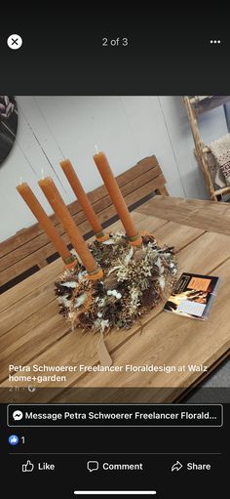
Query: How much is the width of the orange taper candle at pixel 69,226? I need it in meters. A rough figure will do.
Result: 0.02 meters
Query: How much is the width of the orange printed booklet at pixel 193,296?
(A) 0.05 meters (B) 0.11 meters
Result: B
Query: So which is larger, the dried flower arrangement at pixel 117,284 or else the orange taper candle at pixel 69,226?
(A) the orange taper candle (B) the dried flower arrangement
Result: B
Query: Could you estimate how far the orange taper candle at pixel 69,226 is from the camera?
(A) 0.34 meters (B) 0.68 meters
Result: B
